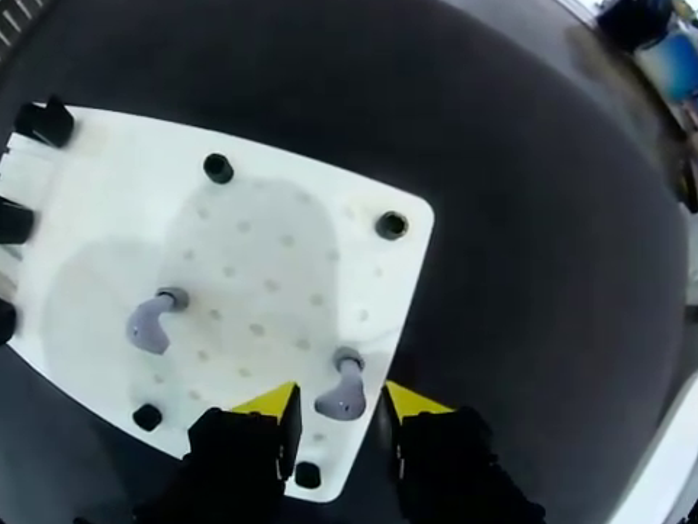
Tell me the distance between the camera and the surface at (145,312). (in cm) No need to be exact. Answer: Around 9 cm.
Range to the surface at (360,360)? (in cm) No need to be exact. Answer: Around 12 cm.
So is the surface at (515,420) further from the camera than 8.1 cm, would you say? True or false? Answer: True.
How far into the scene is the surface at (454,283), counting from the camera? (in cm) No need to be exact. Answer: Around 14 cm.
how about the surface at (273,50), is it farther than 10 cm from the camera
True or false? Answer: True.
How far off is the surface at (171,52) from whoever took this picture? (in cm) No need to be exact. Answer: Around 13 cm.
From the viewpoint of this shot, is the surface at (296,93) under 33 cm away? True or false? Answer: True.
